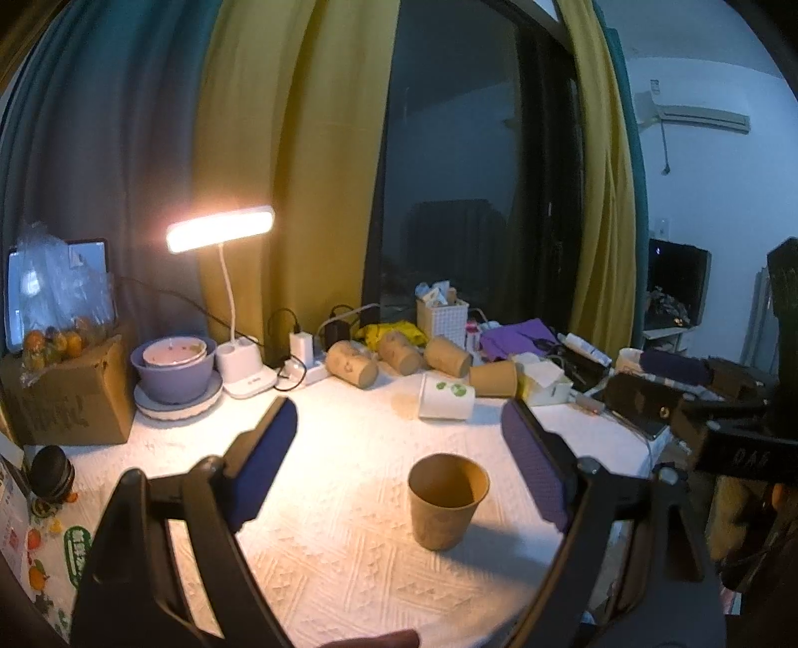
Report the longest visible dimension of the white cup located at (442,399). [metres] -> 0.083
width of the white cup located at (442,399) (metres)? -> 0.058
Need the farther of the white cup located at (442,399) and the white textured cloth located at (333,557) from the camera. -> white cup
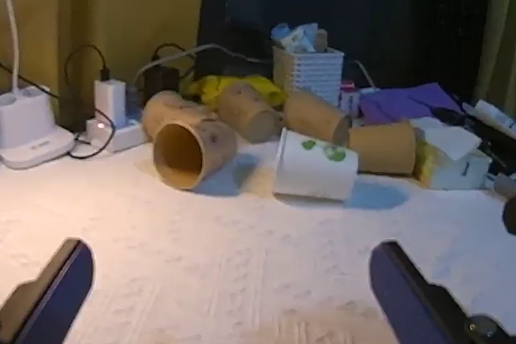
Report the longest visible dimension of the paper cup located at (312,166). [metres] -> 0.082
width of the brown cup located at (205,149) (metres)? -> 0.092
